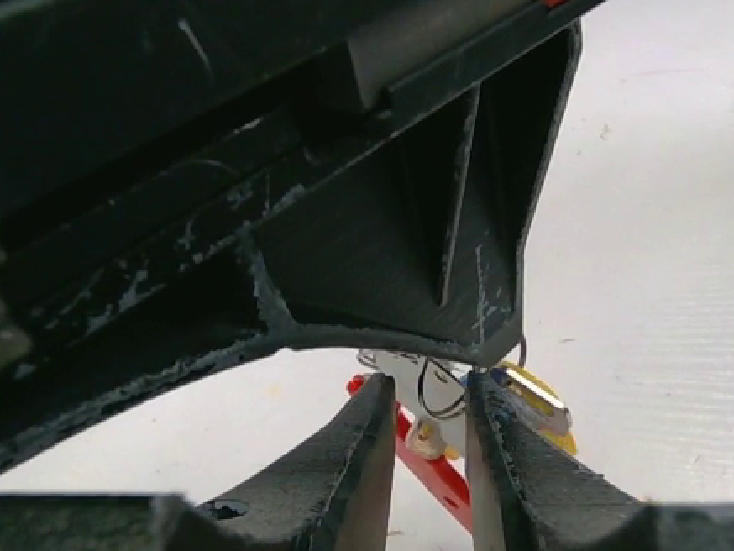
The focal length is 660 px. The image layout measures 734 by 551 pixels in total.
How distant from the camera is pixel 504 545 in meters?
0.070

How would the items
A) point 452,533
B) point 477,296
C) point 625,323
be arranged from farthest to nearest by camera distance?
point 625,323, point 452,533, point 477,296

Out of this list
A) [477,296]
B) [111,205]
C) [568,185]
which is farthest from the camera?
[568,185]

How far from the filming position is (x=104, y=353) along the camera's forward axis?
6.9 centimetres

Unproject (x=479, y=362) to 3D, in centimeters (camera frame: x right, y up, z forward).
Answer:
(2.4, -1.9, 13.9)

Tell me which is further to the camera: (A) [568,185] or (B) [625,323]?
(A) [568,185]

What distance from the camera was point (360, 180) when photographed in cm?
9.5

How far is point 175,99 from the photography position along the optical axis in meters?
0.049

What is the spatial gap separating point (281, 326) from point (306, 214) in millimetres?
16

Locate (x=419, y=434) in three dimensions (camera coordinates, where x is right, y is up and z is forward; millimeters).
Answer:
(16, -47, 193)

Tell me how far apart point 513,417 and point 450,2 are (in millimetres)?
70

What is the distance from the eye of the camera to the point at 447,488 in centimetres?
21.0

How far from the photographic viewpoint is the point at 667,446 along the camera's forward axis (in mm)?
265

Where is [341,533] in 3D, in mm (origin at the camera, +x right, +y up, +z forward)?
(-3, -28, 71)

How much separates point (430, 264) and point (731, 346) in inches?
9.18

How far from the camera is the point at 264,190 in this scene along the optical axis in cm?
6.9

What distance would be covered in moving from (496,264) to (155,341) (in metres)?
0.076

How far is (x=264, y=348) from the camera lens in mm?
81

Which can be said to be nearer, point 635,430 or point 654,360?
point 635,430

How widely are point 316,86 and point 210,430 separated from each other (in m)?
0.335

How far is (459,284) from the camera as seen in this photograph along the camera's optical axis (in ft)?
0.404

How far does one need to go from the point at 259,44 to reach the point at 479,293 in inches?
3.40

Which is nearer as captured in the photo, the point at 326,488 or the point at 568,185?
the point at 326,488
